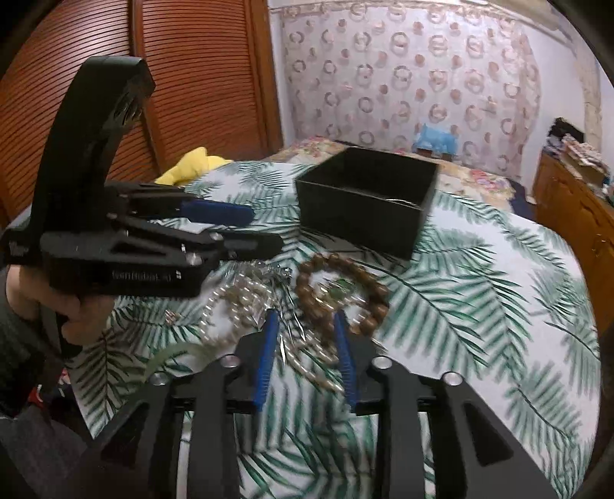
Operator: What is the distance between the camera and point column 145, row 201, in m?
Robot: Looks like 0.136 m.
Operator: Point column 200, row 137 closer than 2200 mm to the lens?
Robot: yes
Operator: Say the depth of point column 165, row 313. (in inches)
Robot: Roughly 7.5 in.
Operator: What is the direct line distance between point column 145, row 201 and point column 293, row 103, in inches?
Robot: Around 94.3 in.
